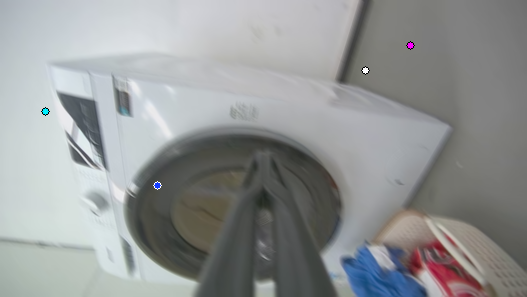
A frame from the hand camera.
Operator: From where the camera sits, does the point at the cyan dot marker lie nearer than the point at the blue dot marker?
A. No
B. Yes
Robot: A
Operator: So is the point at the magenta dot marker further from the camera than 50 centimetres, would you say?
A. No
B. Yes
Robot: B
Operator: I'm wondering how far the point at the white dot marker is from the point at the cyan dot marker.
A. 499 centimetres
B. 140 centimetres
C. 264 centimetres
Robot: B
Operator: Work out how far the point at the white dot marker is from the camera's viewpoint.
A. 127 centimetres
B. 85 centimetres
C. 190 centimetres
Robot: B
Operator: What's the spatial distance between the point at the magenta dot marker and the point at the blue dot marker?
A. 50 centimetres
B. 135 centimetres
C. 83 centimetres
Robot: C
